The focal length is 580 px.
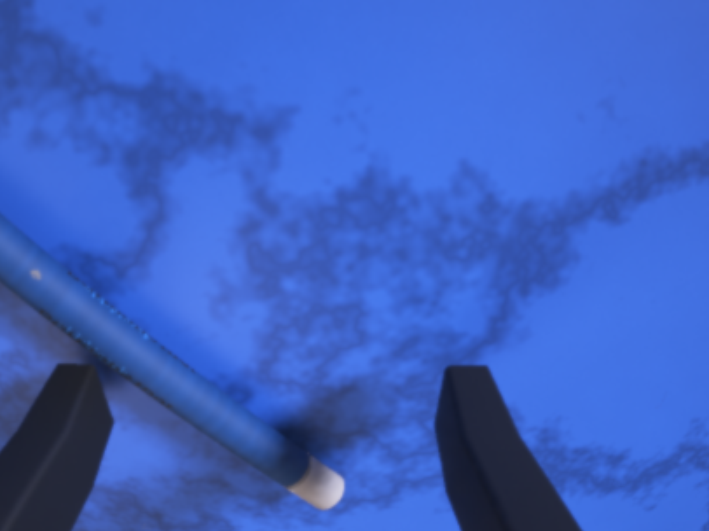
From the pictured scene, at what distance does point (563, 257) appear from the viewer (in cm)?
10.5

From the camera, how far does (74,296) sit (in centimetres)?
9.0

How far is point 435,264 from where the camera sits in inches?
4.05

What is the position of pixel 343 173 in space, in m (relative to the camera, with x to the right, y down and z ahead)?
(-0.002, -0.015, 0.092)

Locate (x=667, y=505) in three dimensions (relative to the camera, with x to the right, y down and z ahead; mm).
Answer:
(104, 76, 160)

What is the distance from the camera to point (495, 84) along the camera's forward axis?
0.086 meters

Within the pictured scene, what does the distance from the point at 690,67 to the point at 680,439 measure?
4.09 inches

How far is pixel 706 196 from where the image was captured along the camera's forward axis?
0.100 m

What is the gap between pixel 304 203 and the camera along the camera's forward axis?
94 mm

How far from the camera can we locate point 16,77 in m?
0.077

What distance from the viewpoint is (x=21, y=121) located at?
0.264 ft

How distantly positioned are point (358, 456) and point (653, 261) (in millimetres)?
78

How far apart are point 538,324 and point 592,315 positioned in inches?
0.48

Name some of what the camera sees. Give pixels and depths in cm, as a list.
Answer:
- pen (79, 306): 9.1 cm
